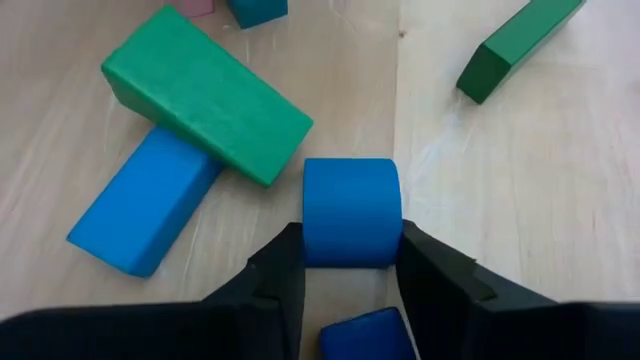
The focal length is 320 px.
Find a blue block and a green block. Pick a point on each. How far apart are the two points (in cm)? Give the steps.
Blue block: at (127, 229), depth ≈ 9.8 cm
Green block: at (178, 80), depth ≈ 9.8 cm
Difference across the image ≈ 4.8 cm
Depth difference = 9.8 − 9.8 = 0.0 cm
Straight-line distance = √(difference across the image² + depth difference²) = √(4.8² + 0.0²) = 4.8 cm
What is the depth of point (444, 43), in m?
0.151
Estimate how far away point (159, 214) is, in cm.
10.0
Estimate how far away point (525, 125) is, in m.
0.135
